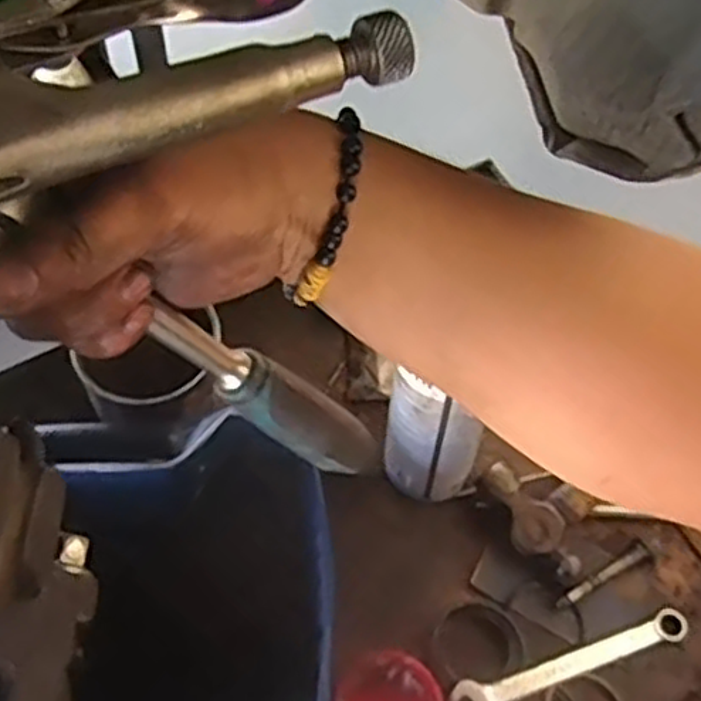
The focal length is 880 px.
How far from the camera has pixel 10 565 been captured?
229 millimetres

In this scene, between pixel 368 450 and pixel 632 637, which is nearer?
pixel 368 450

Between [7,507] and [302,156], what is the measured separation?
143mm

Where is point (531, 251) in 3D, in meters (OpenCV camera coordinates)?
(0.064, -0.035, 0.315)

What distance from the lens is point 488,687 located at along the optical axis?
588mm

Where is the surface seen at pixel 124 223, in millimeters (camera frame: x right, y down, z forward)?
(-67, -37, 256)

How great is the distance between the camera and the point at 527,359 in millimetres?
319

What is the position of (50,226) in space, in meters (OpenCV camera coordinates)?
(-0.088, -0.036, 0.255)

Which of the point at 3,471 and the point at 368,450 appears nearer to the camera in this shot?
the point at 3,471

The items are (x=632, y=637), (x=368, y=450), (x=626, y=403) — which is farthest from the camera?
(x=632, y=637)

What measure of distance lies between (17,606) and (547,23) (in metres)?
0.303

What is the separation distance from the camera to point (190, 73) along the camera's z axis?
0.672 ft

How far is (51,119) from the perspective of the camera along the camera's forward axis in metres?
0.187

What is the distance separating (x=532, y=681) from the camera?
1.957 ft

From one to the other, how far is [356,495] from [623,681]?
0.217m

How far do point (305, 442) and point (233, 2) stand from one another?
0.216m

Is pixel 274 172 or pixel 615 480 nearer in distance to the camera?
pixel 274 172

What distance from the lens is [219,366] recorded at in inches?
13.86

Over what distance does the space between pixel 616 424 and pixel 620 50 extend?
13.8 centimetres

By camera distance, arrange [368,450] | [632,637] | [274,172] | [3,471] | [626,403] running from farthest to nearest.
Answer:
[632,637]
[368,450]
[626,403]
[274,172]
[3,471]

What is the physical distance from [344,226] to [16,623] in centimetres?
16.2

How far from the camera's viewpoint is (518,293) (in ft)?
1.024

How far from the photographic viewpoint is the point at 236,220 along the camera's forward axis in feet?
0.906
